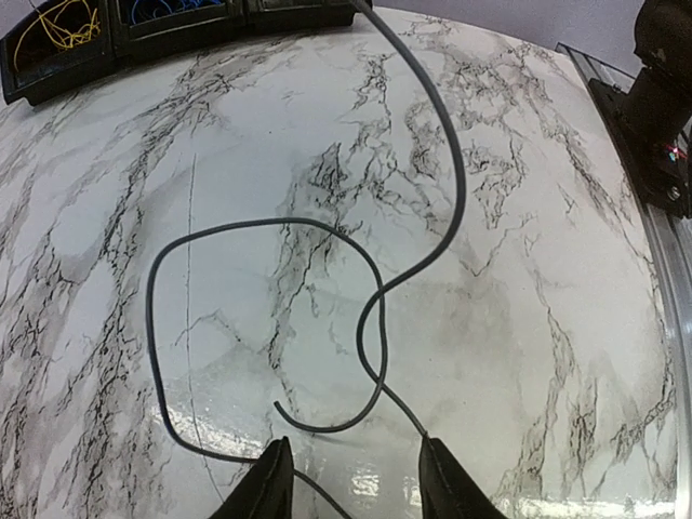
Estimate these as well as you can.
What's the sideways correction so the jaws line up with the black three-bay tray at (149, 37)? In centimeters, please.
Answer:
Left 17.7 centimeters.
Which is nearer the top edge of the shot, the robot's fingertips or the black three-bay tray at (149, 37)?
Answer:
The black three-bay tray at (149, 37).
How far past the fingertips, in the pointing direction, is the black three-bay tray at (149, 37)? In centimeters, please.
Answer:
23.7 centimeters.
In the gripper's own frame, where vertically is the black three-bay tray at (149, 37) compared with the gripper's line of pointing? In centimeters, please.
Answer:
Up 16.8 centimeters.
